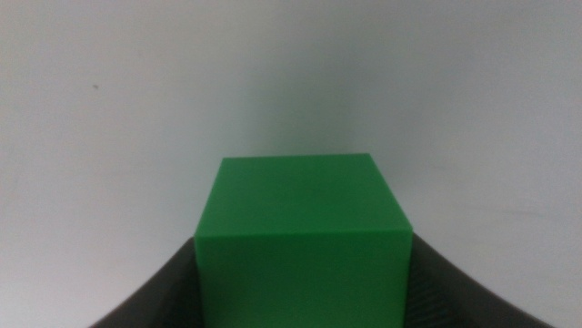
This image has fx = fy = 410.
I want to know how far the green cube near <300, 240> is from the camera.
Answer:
9.4 cm
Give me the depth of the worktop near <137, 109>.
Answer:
14.9 cm
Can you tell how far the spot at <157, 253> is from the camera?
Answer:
17.1 cm
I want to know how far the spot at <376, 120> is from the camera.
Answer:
15.7 cm
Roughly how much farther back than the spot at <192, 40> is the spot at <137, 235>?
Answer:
2.6 cm
